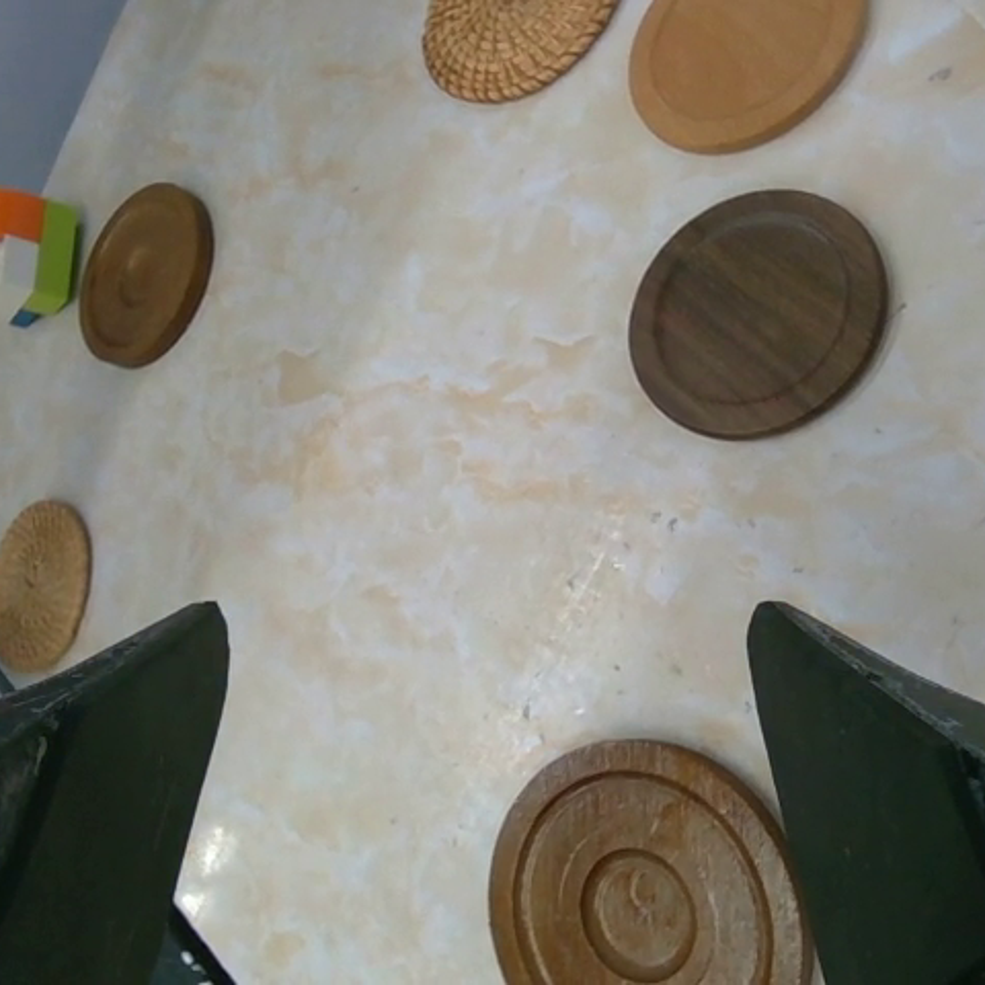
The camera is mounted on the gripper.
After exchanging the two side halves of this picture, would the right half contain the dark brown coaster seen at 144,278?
yes
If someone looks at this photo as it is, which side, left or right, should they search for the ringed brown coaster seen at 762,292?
right
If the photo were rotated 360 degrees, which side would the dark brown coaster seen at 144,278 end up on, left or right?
left
